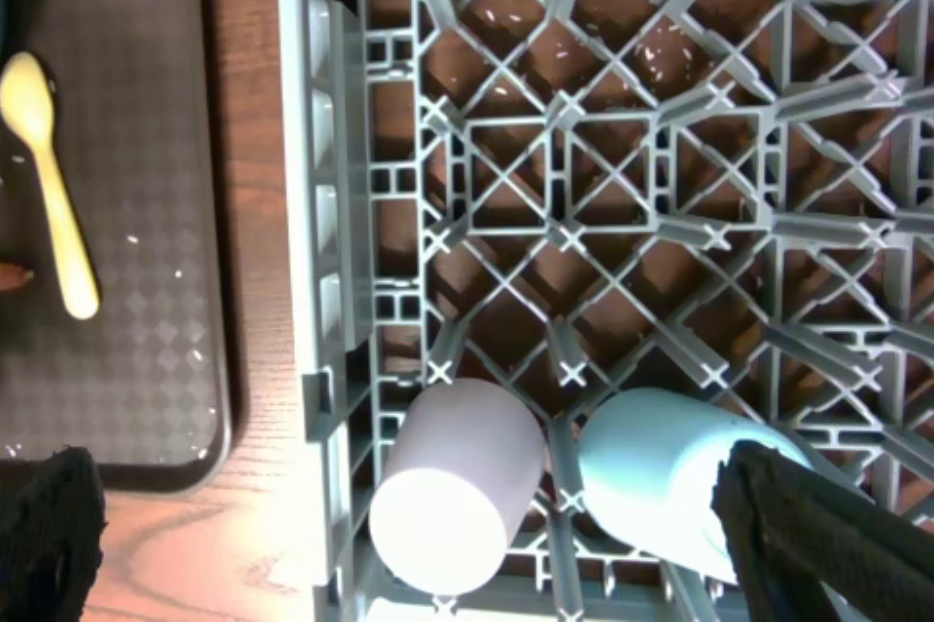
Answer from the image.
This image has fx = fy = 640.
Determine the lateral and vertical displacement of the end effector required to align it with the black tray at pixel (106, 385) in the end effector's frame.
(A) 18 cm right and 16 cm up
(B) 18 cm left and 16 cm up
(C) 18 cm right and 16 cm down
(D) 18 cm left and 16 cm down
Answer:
D
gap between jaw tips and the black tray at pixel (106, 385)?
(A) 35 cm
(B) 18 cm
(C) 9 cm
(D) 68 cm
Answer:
A
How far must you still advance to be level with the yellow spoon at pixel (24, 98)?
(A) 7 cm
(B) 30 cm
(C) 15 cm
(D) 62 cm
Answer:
B
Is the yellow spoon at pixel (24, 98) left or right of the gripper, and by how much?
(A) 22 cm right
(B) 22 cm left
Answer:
B
